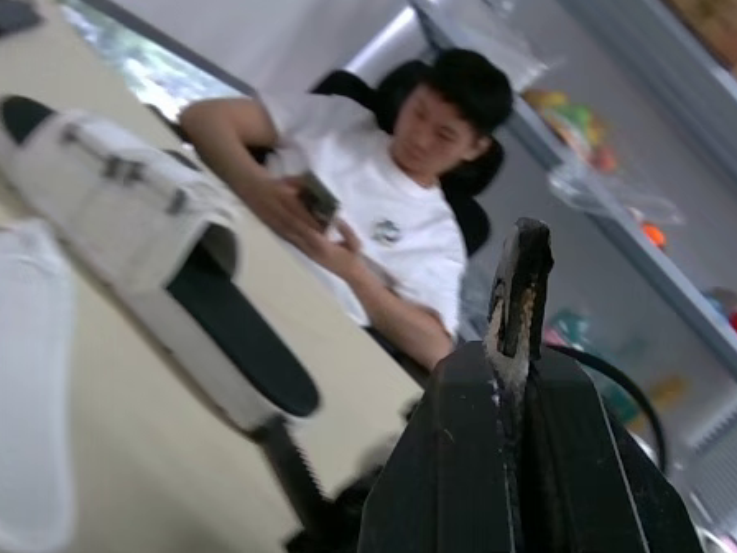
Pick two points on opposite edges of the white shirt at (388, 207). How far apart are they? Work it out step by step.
Real size ≈ 49.5 cm
Edges: (273, 96), (461, 278)
Apparent size = √((461 - 273)² + (278 - 96)²) = 262 px
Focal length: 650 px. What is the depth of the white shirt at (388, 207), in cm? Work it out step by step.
Distance from the camera = focal length × real size / apparent size = 650 × 49.5 / 262 = 122.8 cm
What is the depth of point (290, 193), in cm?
99.6
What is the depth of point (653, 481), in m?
0.066
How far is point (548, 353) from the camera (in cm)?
8.6
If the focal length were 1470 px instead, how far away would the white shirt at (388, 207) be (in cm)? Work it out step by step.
Distance from the camera = focal length × real size / apparent size = 1470 × 49.5 / 262 = 277.7 cm
